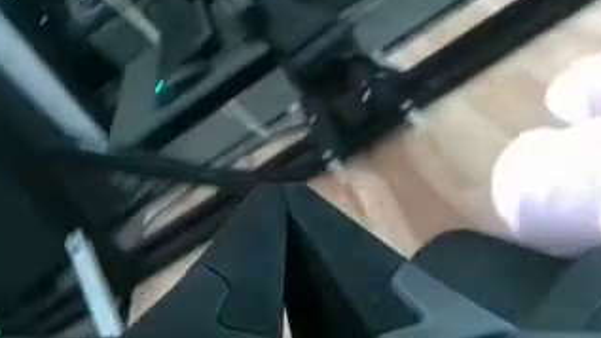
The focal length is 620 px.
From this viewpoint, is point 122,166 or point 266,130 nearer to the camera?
point 122,166

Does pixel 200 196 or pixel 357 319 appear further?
pixel 200 196

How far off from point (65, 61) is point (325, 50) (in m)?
3.53

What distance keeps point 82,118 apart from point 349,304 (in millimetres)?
3921

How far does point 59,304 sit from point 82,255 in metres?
0.13

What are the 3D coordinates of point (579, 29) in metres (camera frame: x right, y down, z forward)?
(0.298, -0.152, 0.685)

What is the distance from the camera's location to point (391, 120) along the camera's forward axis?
738mm

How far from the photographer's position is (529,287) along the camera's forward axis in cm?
37.2

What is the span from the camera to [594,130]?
1.344ft

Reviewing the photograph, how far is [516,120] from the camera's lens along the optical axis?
62.5 centimetres

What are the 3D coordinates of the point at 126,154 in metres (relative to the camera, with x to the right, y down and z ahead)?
(-0.212, -0.017, 0.732)

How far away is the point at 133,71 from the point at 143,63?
4.1cm

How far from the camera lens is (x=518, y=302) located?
1.206 feet

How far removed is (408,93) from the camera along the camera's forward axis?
74.4 centimetres

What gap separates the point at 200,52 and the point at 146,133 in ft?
0.67

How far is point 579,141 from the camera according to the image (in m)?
0.41

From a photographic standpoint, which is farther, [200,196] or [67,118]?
[67,118]

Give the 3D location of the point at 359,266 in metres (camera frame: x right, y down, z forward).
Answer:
(0.007, 0.011, 0.076)

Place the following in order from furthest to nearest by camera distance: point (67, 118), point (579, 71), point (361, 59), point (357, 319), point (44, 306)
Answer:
point (67, 118)
point (44, 306)
point (361, 59)
point (579, 71)
point (357, 319)

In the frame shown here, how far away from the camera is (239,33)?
3.860 feet

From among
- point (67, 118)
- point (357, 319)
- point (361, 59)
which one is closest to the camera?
point (357, 319)

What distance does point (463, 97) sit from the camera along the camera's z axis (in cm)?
71.0

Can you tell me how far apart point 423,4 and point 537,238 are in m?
3.06
